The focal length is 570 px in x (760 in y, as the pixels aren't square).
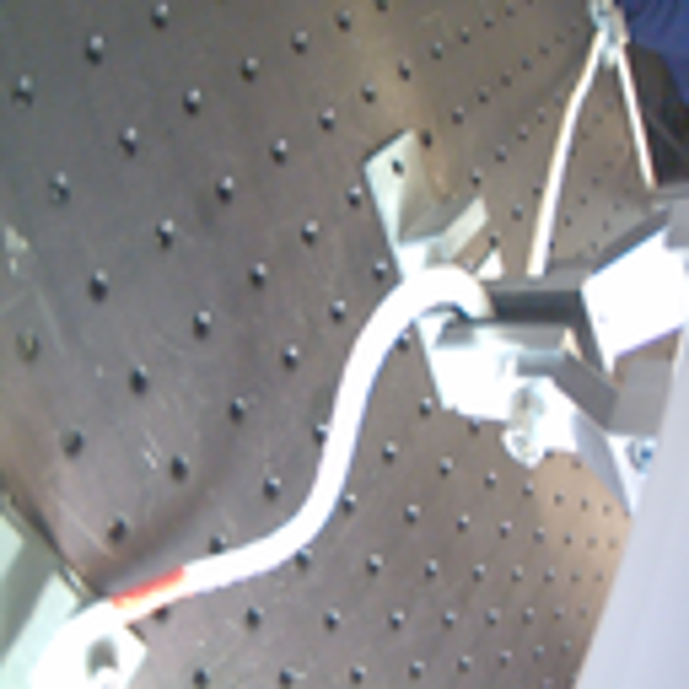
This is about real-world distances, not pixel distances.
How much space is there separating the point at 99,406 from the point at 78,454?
0.041 ft

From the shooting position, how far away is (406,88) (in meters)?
0.233

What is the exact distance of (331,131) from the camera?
20.8cm

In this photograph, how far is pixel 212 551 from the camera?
178 millimetres

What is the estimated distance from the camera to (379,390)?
221 mm

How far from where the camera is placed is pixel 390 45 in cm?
22.7

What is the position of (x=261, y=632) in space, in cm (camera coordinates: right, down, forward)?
(-2.7, 7.6, 18.6)

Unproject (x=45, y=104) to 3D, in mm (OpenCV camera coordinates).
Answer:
(-85, -52, 144)

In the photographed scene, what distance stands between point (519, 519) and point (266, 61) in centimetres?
20.8

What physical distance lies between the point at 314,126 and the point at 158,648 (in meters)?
0.147

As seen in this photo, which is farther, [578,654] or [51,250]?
[578,654]

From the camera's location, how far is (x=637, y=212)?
1.266ft

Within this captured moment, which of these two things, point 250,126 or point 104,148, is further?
point 250,126

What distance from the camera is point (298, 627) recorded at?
0.643 ft

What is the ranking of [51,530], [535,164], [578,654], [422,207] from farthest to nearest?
[578,654] → [535,164] → [422,207] → [51,530]

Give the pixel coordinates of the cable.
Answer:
[352,406]

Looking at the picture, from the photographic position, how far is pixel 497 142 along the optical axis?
273mm

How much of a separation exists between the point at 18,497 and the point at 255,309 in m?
0.088
